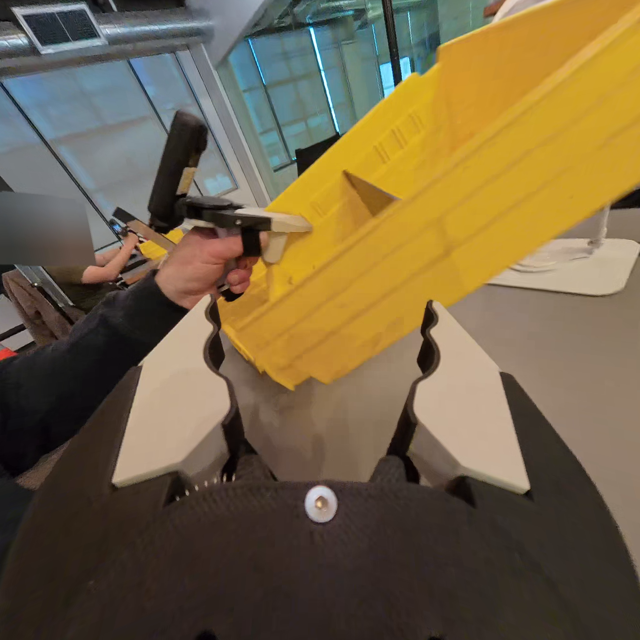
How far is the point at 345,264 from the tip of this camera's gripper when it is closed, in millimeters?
24

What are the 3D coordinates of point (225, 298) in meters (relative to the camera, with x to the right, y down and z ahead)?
(-0.129, -0.029, 0.366)

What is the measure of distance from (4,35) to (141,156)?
1.571 metres

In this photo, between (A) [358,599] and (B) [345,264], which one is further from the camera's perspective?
(B) [345,264]

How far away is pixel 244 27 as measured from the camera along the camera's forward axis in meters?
3.429

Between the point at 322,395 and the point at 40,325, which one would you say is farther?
the point at 40,325

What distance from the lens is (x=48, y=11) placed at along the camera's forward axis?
2.761m

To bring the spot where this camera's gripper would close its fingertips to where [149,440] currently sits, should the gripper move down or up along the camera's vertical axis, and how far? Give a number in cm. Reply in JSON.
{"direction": "down", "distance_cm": 4.3}

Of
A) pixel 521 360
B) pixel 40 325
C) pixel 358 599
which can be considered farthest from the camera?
pixel 40 325

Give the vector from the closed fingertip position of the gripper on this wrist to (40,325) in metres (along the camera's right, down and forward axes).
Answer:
(-1.791, 0.052, 1.565)

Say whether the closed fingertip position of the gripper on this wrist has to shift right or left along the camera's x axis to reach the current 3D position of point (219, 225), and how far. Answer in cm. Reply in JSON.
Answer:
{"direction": "left", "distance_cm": 10.8}

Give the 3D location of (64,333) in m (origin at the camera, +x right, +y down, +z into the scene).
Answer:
(-1.675, 0.091, 1.761)

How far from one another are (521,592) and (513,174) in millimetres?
173

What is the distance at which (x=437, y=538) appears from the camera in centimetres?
4.6

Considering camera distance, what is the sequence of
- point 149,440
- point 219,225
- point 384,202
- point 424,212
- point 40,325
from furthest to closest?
point 40,325
point 219,225
point 384,202
point 424,212
point 149,440

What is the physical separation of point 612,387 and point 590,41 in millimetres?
292

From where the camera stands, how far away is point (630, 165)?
15.6 cm

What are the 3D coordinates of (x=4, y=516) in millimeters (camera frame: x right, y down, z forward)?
(-277, 173, 236)

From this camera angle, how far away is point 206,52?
4087 millimetres

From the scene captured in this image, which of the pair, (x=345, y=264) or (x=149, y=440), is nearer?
(x=149, y=440)

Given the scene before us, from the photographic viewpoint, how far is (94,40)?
118.90 inches

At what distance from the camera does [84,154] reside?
12.490 feet

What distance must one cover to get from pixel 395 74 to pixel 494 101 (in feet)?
5.972

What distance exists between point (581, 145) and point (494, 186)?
0.155ft

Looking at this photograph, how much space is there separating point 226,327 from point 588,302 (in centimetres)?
46.7

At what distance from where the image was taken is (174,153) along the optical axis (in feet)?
0.886

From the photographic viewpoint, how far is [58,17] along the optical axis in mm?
2808
